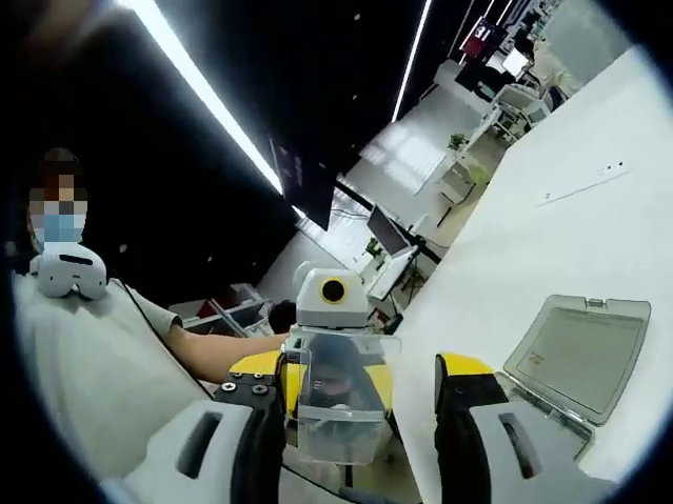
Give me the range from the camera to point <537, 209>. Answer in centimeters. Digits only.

35.0

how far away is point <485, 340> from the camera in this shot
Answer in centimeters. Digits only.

29.5

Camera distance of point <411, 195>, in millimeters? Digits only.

4432

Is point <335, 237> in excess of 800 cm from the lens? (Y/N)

N

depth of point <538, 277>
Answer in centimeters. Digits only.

25.2

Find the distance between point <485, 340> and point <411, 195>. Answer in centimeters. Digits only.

455.7

